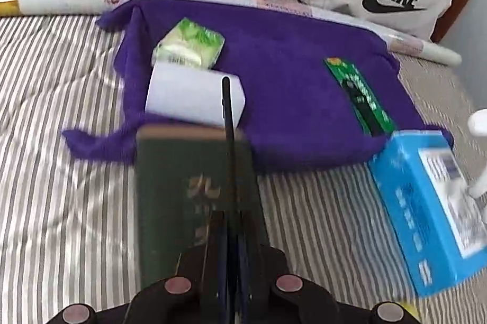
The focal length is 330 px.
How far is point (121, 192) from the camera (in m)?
0.24
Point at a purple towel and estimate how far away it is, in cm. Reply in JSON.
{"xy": [288, 88], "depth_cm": 35.8}
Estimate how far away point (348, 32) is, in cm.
42.4
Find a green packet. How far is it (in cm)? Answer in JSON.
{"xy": [359, 93], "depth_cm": 37.5}
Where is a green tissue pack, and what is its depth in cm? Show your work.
Location: (190, 43)
Endpoints: (162, 39), (223, 47)
Apparent size = sqrt((223 - 162)^2 + (47 - 39)^2) = 62 px
Physical size ≈ 6.5 cm
Depth = focal length * physical size / apparent size = 330 * 6.5 / 62 = 34.6 cm
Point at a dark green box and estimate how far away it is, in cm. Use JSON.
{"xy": [182, 199], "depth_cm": 18.7}
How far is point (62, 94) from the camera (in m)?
0.28
